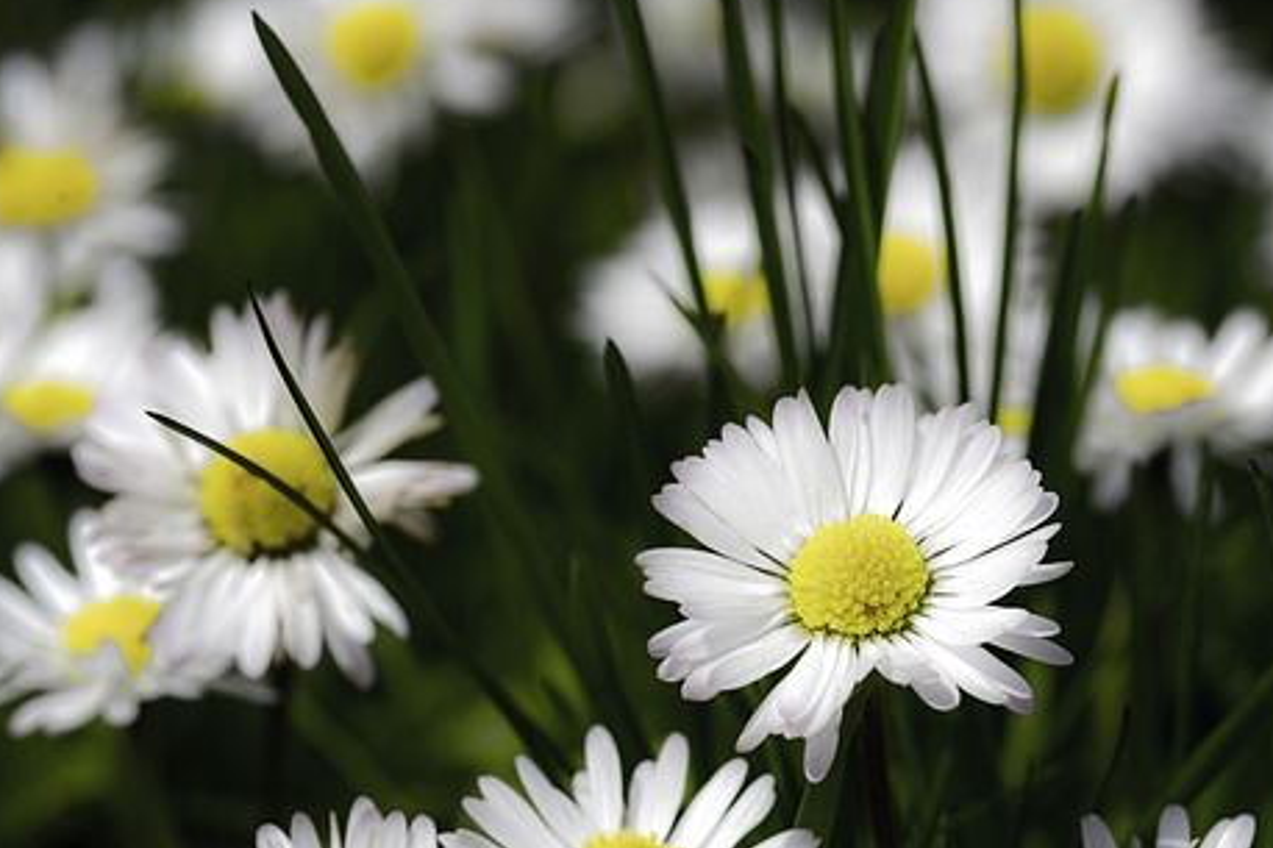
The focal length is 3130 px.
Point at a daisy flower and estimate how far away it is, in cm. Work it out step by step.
Location: (851, 565)
Endpoints: (651, 593), (1057, 526)
Size in pixels = sqrt((1057 - 651)**2 + (593 - 526)**2) = 411 px
True size ~ 2.2 cm
Distance from the camera = focal length * true size / size in pixels = 3130 * 2.2 / 411 = 16.8 cm
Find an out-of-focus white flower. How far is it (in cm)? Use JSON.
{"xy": [59, 643], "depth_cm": 21.2}
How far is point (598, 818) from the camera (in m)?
0.177
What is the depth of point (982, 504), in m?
0.171
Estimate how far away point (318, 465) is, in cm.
19.8
